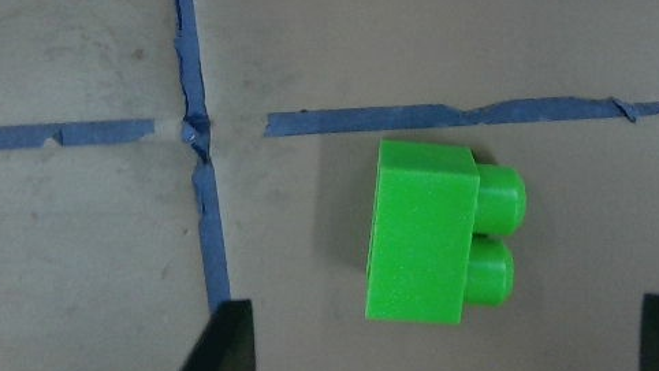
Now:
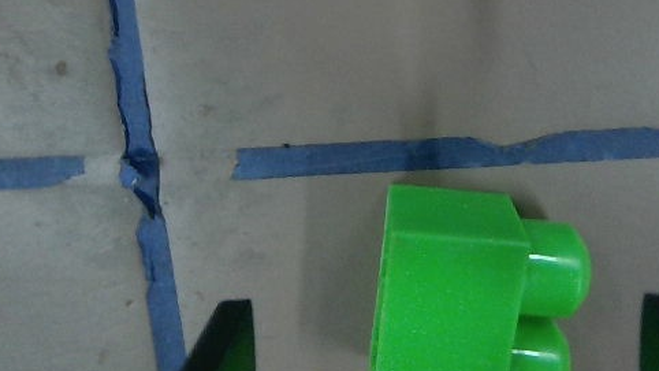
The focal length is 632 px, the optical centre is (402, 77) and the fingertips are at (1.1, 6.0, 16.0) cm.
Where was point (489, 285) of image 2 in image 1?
[451, 209]
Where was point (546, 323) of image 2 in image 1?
[496, 241]
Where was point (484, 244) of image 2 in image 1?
[448, 178]
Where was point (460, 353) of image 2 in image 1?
[430, 260]
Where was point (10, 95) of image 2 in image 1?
[100, 73]
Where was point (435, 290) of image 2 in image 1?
[412, 213]
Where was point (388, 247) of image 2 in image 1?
[379, 182]
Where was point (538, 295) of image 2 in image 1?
[486, 217]
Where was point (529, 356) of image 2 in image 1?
[482, 264]
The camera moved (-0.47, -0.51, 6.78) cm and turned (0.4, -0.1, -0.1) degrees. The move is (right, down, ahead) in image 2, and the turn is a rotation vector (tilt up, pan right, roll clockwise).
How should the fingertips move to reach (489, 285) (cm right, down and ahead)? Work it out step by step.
In image 1: (451, 209)
Lens distortion: small
Corrected for the turn = (451, 209) rotated by (-0.4, 0.1, 0.1) degrees = (452, 214)
Shift in y = 214 - 285 = -71 px
Pixels from centre = 214 - 77 = 137 px
Depth = (focal length * move down - pixels from centre * move ahead) / shift = (632 * (-0.51) - 137 * 6.78) / (-71) = (-322.32 - 928.86) / (-71) = -1251.18 / (-71) = 17.6 cm
Right of the camera = (x - centre x) * depth / focal length = (489 - 402) * 17.6 / 632 = 2.4 cm
Down from the camera = (y - centre y) * depth / focal length = (285 - 77) * 17.6 / 632 = 5.8 cm
Offset = (right, down, depth) - fingertips = (2.4, 5.8, 17.6) - (1.1, 6.0, 16.0) = (1.3, -0.2, 1.6) cm
Between the fingers? no
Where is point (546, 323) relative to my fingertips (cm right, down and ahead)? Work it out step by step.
In image 1: (496, 241)
Lens distortion: small
Corrected for the turn = (496, 241) rotated by (-0.4, 0.1, 0.1) degrees = (497, 246)
Shift in y = 246 - 323 = -77 px
Pixels from centre = 246 - 77 = 169 px
Depth = (focal length * move down - pixels from centre * move ahead) / shift = (632 * (-0.51) - 169 * 6.78) / (-77) = (-322.32 - 1145.82) / (-77) = -1468.14 / (-77) = 19.1 cm
Right of the camera = (x - centre x) * depth / focal length = (546 - 402) * 19.1 / 632 = 4.4 cm
Down from the camera = (y - centre y) * depth / focal length = (323 - 77) * 19.1 / 632 = 7.4 cm
Offset = (right, down, depth) - fingertips = (4.4, 7.4, 19.1) - (1.1, 6.0, 16.0) = (3.3, 1.4, 3.1) cm
Between the fingers? no
